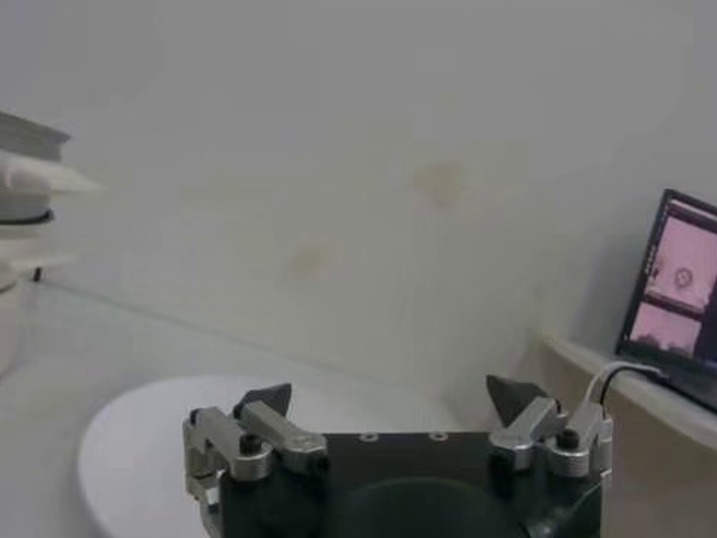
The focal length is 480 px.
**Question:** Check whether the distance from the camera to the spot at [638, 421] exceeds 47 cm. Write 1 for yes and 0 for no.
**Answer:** 1

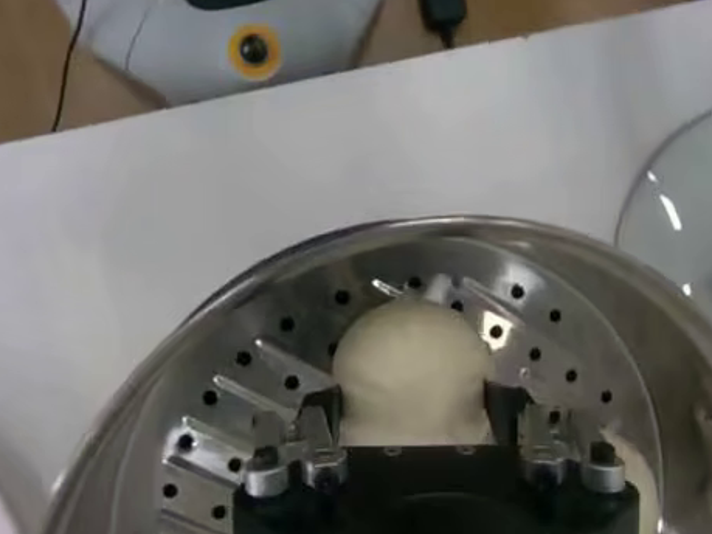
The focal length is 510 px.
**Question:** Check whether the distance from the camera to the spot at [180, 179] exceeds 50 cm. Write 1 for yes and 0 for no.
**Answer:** 0

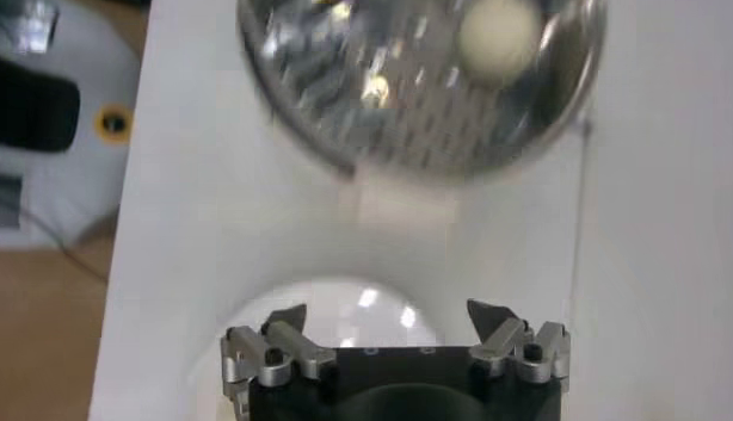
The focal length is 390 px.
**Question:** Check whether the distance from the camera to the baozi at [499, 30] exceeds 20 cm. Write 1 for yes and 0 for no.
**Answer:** 1

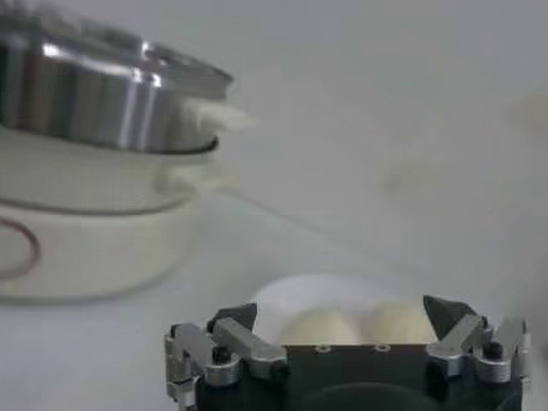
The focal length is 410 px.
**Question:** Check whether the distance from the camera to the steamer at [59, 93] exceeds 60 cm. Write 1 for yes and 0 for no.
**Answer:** 0

